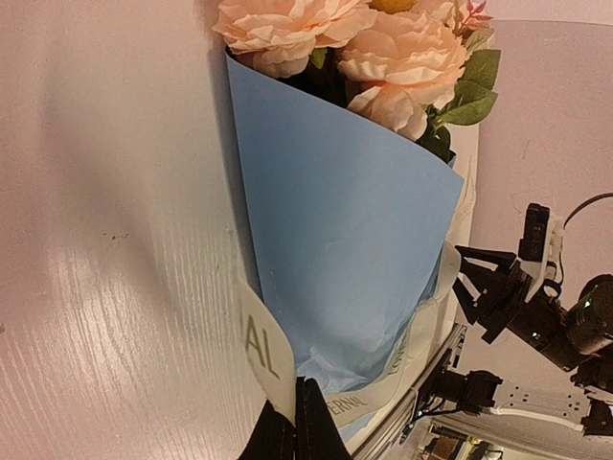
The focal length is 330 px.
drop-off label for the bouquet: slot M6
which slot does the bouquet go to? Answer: slot M6
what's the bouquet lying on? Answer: It's lying on a pale, light-colored tabletop.
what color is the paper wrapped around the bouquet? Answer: The wrapping paper is blue.
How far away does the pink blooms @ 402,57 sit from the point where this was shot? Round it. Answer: 12 cm.
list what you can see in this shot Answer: wrapped flower bouquet, lettered ribbon, pale table, black gripper fingers, another robot arm
